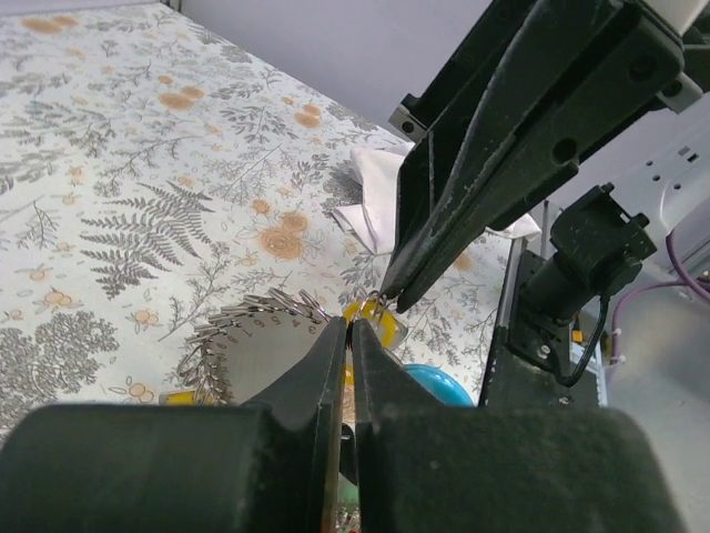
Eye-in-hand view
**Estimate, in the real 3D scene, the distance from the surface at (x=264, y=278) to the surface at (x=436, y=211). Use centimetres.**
25.9cm

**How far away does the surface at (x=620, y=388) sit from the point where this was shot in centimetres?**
46.3cm

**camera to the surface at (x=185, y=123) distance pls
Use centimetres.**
51.1cm

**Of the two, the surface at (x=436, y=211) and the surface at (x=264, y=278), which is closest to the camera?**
The surface at (x=436, y=211)

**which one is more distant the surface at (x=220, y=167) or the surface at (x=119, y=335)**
The surface at (x=220, y=167)

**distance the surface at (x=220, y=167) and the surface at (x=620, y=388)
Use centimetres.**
50.1cm

